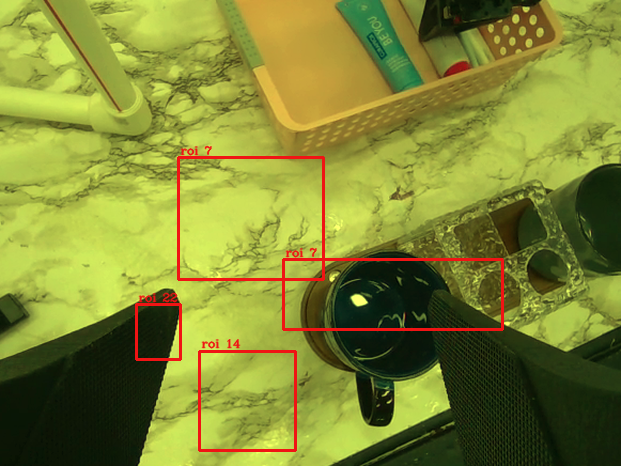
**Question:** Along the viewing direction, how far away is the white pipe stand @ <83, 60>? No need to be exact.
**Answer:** ~29 centimetres

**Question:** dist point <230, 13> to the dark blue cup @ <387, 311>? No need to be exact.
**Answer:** ~28 centimetres

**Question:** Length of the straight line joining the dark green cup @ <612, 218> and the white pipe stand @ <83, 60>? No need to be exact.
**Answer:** ~45 centimetres

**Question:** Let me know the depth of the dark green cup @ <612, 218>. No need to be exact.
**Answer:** ~38 centimetres

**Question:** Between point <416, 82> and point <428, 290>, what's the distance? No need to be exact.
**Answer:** ~23 centimetres

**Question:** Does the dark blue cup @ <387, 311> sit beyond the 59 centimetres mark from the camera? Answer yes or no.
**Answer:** no

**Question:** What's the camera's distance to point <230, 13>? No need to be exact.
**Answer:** ~35 centimetres

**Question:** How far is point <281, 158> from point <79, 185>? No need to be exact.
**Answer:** ~19 centimetres

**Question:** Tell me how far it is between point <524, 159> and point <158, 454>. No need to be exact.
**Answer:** ~46 centimetres

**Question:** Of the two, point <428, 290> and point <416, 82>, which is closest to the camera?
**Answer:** point <428, 290>

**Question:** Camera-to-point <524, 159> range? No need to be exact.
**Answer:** ~46 centimetres

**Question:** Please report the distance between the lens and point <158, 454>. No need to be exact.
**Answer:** ~34 centimetres

